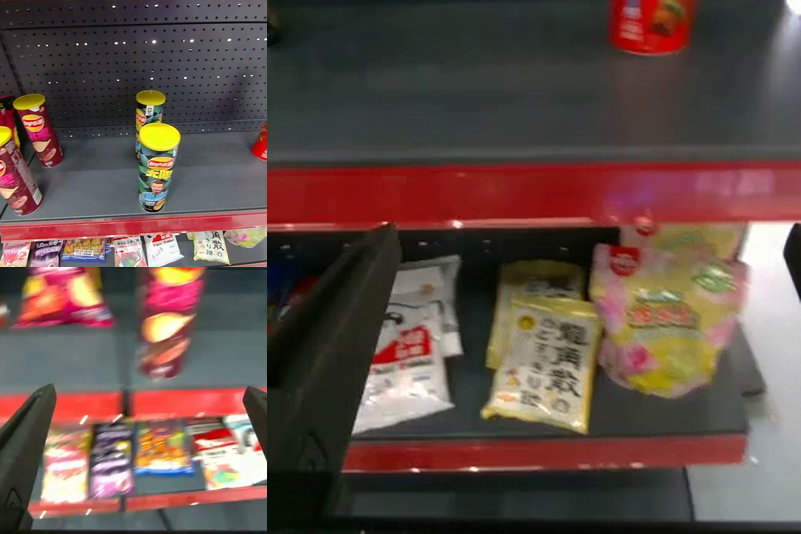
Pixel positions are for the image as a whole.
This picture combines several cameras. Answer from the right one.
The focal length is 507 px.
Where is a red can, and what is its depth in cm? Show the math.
Location: (654, 14)
Edges: (610, 18), (693, 18)
Span in pixels = 693 - 610 = 83 px
True span ≈ 6.7 cm
Distance from the camera = focal length · true span / span in pixels = 507 · 6.7 / 83 = 40.9 cm
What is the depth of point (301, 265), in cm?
82.2
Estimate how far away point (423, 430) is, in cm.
63.8
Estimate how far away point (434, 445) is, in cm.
63.5
